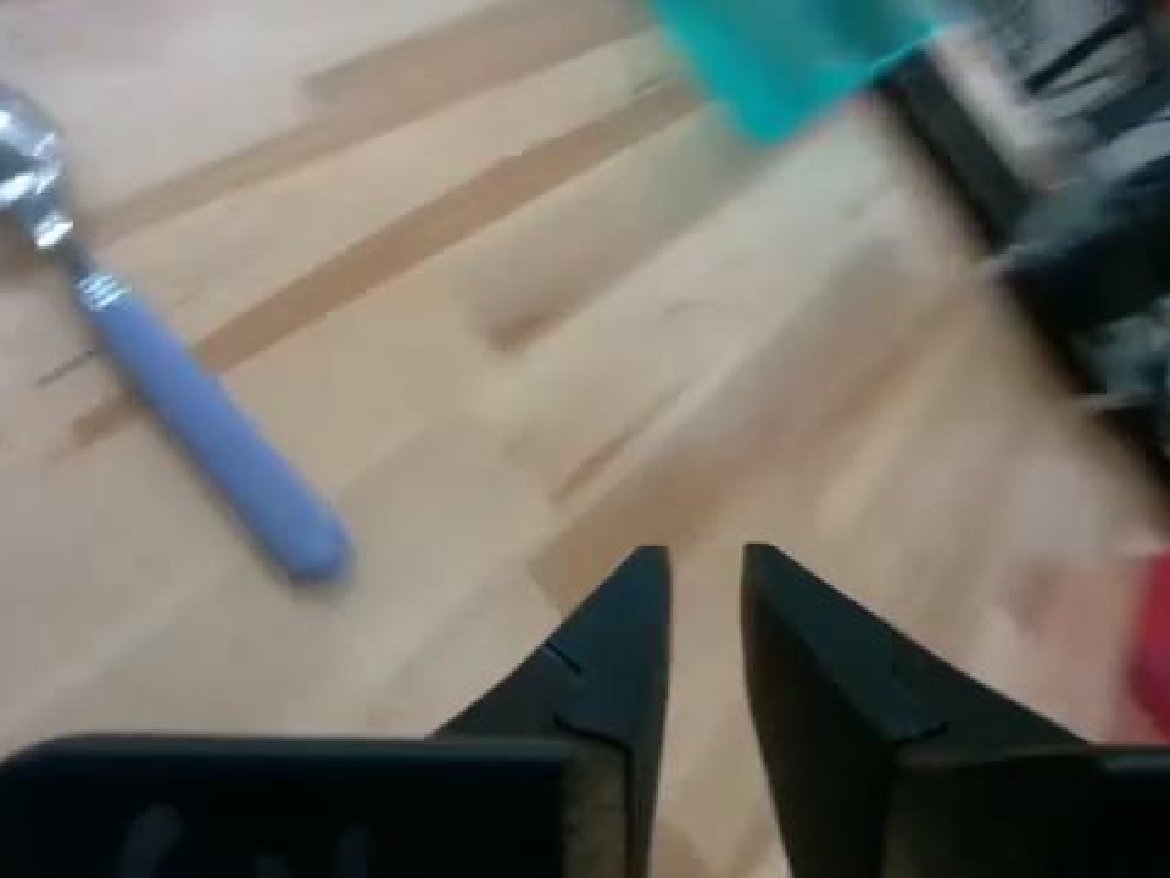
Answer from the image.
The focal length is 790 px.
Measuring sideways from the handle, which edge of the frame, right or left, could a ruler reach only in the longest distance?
Right
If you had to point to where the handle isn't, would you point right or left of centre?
Right
